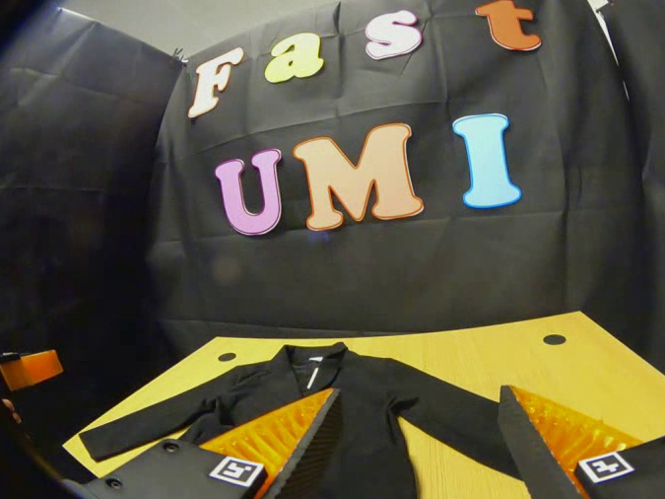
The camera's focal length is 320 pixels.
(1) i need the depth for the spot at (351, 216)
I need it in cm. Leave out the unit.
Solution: 95.3
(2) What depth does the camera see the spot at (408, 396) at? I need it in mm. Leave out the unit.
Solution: 474
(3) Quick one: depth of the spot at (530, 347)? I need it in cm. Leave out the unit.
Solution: 55.9
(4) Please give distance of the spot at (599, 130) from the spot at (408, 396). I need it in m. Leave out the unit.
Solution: 0.953
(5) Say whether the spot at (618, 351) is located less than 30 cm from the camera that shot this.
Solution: no
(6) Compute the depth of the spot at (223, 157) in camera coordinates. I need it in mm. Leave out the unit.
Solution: 1094
